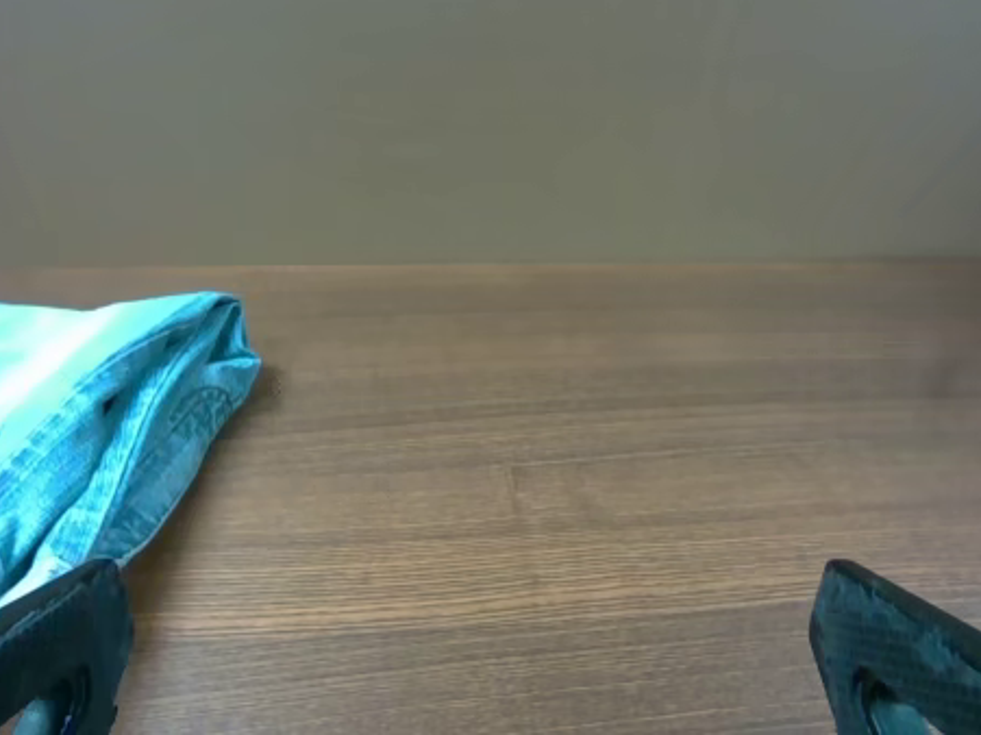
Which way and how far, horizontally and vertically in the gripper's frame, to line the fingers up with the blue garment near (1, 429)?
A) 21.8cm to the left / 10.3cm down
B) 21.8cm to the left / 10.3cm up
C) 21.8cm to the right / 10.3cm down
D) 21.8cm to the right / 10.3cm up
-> A) 21.8cm to the left / 10.3cm down
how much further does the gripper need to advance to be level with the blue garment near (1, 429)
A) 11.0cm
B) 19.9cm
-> B) 19.9cm
